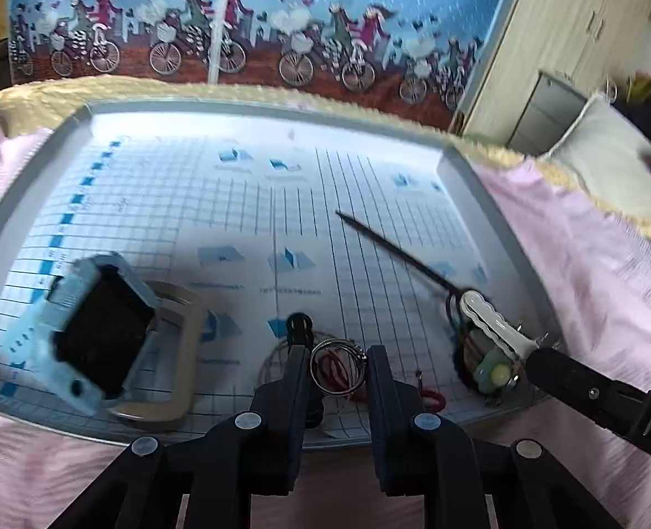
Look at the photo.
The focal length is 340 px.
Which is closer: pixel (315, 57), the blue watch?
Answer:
the blue watch
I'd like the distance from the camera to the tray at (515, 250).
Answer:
about 22.2 centimetres
